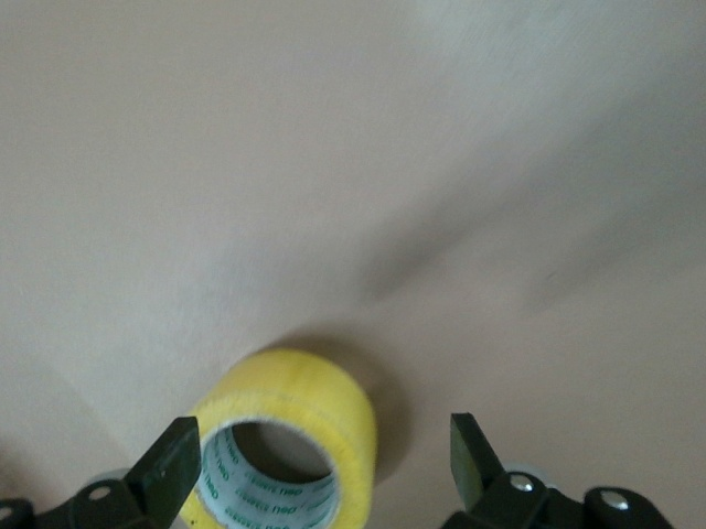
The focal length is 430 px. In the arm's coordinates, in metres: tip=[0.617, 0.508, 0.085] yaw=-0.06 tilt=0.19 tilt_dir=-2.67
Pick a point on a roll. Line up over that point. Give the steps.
Roll: at (289, 441)
Where the gripper would land: (359, 341)
Error right in the image ~ -0.043 m
Error up in the image ~ -0.067 m
Image right, in the arm's axes = (cos(yaw), sin(yaw)) = (cos(-0.06), sin(-0.06)) = (0.998, -0.060)
Image up, in the arm's axes = (-sin(yaw), cos(yaw)) = (0.060, 0.998)
Move = error right * image right + error up * image up = -0.043 * (0.998, -0.060) + (-0.067) * (0.060, 0.998) = (-0.047, -0.064) m
New position = tip + move = (0.617, 0.508) + (-0.047, -0.064) = (0.570, 0.444) m
Distance to move = sqrt((-0.047)**2 + (-0.064)**2) = 0.079 m
Lined up to begin with (within 0.02 m)? 0.079 >= 0.02, so no
